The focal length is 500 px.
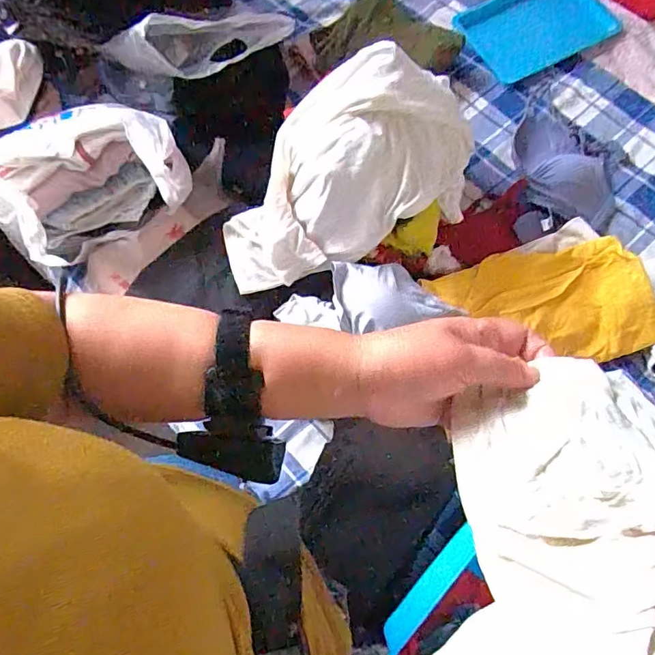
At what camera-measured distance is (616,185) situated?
0.857 m

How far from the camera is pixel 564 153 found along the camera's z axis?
2.851 feet

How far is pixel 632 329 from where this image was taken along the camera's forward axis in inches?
28.19

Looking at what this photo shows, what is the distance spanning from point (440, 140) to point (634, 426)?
1.701 ft

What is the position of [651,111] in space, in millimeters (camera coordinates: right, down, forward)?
(588, -391, 917)

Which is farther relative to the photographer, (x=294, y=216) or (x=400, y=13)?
(x=400, y=13)

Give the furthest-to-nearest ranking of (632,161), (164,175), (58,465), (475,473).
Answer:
(632,161)
(164,175)
(475,473)
(58,465)

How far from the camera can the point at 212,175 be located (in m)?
0.814

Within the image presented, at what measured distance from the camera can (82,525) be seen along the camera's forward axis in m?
0.201

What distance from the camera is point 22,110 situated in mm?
866

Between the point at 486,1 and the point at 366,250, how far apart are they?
2.238ft

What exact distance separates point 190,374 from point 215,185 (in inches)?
22.68

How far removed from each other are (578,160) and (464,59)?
29.3 cm

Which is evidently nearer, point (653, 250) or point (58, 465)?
point (58, 465)

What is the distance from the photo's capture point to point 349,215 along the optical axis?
68.0 cm

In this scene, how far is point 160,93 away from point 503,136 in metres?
0.647

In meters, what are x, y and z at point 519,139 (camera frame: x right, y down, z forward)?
(0.345, -0.337, 0.910)

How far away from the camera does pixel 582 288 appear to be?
0.747 m

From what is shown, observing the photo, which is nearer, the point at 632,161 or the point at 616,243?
the point at 616,243

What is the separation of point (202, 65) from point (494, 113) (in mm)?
518

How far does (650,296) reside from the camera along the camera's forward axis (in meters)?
0.702

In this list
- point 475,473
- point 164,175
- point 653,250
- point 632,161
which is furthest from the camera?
point 632,161

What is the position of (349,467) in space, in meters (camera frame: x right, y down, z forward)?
(0.030, 0.188, 0.670)
